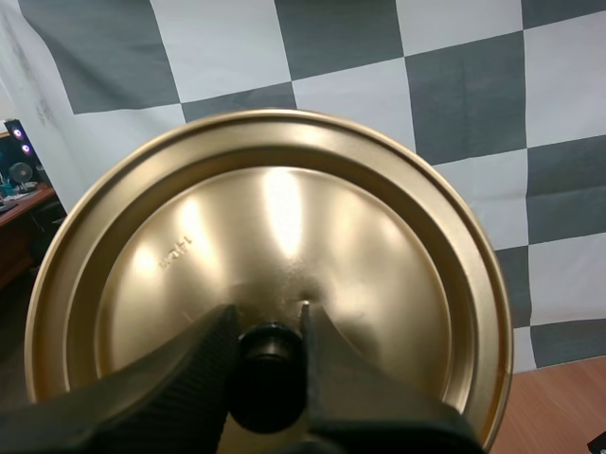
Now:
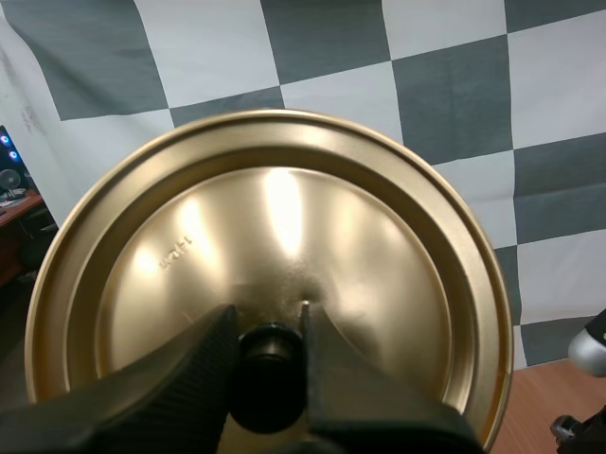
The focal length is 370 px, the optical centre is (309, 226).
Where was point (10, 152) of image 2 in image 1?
[23, 146]
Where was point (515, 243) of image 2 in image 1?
[526, 243]
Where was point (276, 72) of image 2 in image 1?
[288, 68]
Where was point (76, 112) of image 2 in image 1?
[89, 106]
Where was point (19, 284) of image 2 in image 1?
[30, 276]
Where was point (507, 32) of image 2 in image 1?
[524, 28]
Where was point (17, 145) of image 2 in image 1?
[31, 138]
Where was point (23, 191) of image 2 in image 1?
[35, 184]
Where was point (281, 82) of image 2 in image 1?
[293, 78]
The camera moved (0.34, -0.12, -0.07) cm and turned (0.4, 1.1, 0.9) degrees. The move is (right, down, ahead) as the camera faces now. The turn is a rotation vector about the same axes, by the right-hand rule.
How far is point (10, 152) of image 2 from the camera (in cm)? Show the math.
Match in image 1: (23, 146)
Lens distortion: small
Corrected for the turn = (23, 146) rotated by (-0.4, -1.1, -0.9) degrees = (11, 152)
Disparity in x = 11 - 10 = 1 px, too small to triangulate
Depth ≈ 310.3 cm
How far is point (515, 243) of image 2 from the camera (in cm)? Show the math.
Match in image 1: (526, 243)
Lens distortion: small
Corrected for the turn = (526, 243) rotated by (-0.4, -1.1, -0.9) degrees = (517, 242)
Disparity in x = 517 - 515 = 2 px, too small to triangulate
Depth ≈ 58.6 cm
